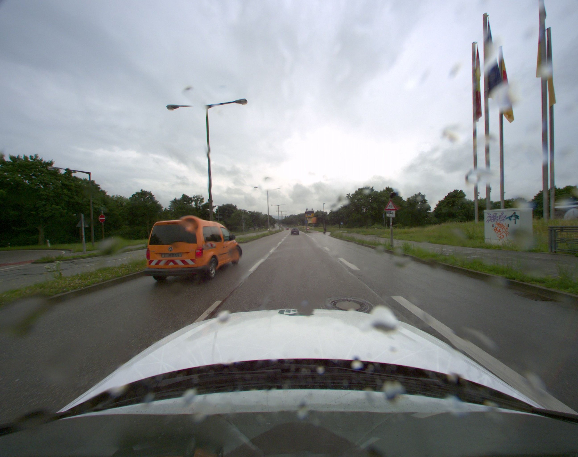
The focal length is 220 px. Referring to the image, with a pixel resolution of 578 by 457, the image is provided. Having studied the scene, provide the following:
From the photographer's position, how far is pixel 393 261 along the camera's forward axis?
29.6 ft

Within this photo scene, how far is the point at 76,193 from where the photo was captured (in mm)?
37342

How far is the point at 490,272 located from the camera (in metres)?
6.20

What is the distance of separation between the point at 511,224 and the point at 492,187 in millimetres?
11211

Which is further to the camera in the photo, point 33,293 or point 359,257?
point 359,257

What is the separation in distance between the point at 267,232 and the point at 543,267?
38853mm

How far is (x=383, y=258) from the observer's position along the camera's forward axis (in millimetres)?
9725

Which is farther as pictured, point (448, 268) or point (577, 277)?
point (448, 268)

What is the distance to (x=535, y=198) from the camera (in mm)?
56858

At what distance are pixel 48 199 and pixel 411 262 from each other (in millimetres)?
54696

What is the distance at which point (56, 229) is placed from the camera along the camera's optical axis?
1772 inches

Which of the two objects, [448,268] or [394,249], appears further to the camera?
[394,249]

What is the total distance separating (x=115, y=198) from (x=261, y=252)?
235ft

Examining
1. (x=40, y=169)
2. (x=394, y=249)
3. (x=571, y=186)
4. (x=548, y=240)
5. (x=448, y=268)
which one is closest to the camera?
(x=448, y=268)

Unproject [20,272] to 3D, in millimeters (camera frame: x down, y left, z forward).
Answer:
(1898, 11560, 9180)

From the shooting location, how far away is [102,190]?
50408mm

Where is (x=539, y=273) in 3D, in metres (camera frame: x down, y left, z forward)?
(1.11, -5.99, 5.25)

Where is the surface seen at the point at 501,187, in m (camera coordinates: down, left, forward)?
(-4.30, -22.84, 23.68)

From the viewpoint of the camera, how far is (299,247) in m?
15.9

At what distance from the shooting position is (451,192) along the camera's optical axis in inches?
2635

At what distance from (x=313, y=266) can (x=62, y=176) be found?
50013 millimetres

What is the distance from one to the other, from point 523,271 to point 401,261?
12.2 feet

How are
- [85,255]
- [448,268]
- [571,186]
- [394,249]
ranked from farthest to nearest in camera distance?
[571,186]
[85,255]
[394,249]
[448,268]
